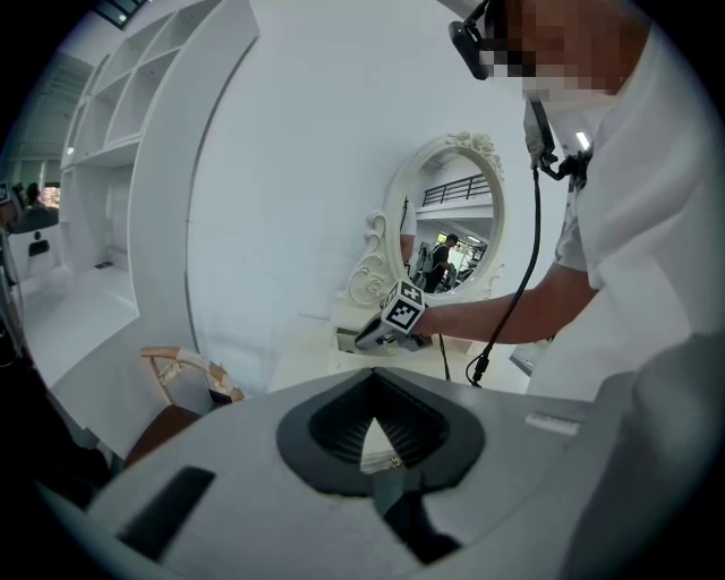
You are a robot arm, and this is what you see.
What is the depth value of the spot at pixel <287, 143>? A rough figure will do.
=> 453mm
Of the two, the spot at pixel <326, 358> and the spot at pixel <455, 344>, which one is farther back?
=> The spot at pixel <455, 344>
Could you tell me how far apart the spot at pixel <309, 340> and the spot at pixel <287, 143> really are? A rough figure will do.
=> 685mm
Depth of the spot at pixel <499, 372> from the viewer? A rough figure will do.
=> 631mm
whats closer to the camera the spot at pixel <472, 287> or the spot at pixel <309, 340>
=> The spot at pixel <309, 340>
